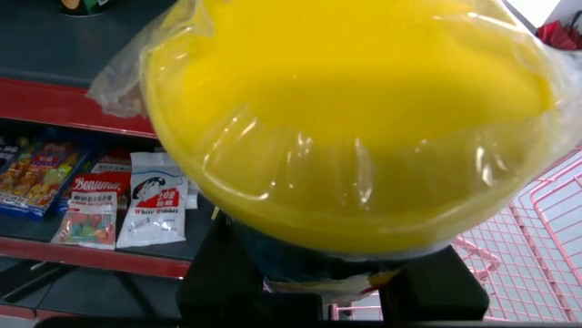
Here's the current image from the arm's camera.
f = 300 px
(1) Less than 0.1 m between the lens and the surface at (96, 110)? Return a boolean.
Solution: False
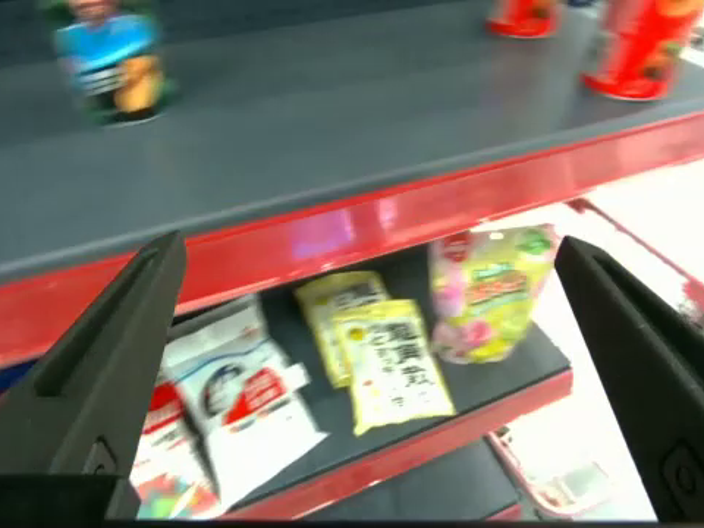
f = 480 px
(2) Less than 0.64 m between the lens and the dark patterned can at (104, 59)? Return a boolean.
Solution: True
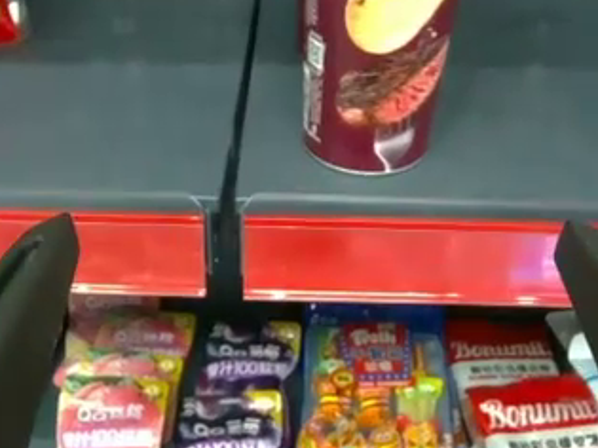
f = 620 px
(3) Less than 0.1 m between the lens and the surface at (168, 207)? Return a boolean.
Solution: False
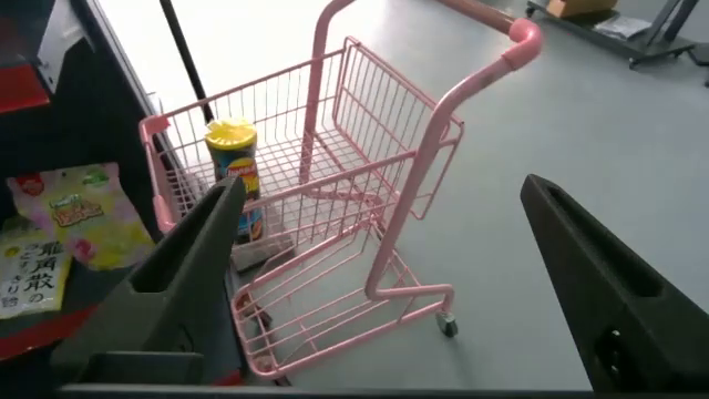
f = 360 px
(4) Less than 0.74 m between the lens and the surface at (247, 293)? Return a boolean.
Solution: False
